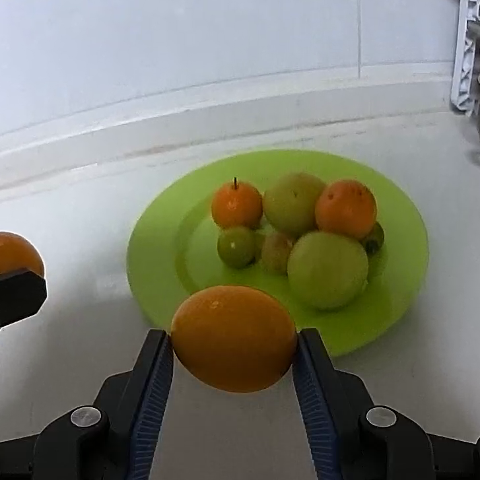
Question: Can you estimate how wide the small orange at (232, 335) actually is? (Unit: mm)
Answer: approx. 36 millimeters

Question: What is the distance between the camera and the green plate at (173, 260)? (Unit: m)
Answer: approx. 0.297 meters

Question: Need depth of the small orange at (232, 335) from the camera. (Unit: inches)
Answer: approx. 4.2 inches

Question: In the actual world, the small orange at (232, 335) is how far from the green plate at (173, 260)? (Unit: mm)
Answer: approx. 196 millimeters

